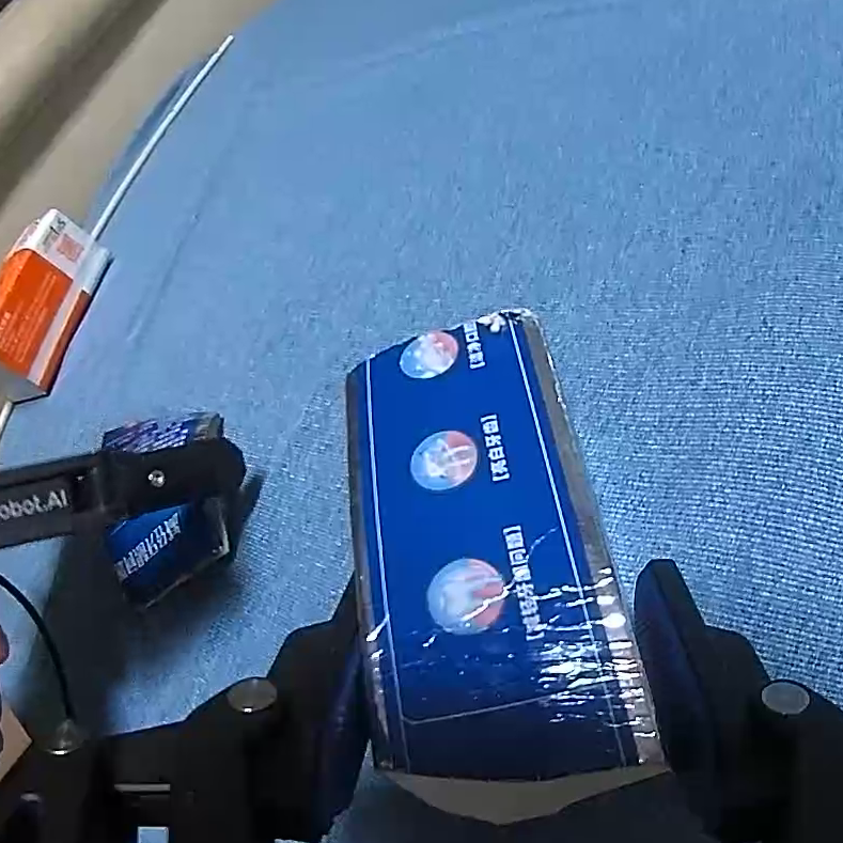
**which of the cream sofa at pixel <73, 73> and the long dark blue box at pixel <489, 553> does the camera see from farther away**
In this photo, of the cream sofa at pixel <73, 73> and the long dark blue box at pixel <489, 553>, the more distant one is the cream sofa.

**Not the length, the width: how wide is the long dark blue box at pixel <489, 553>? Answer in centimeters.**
The long dark blue box at pixel <489, 553> measures 4.1 cm across.

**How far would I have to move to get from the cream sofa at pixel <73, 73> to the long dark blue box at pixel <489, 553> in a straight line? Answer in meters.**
Straight-line distance, the cream sofa at pixel <73, 73> to the long dark blue box at pixel <489, 553>: 0.734 m.

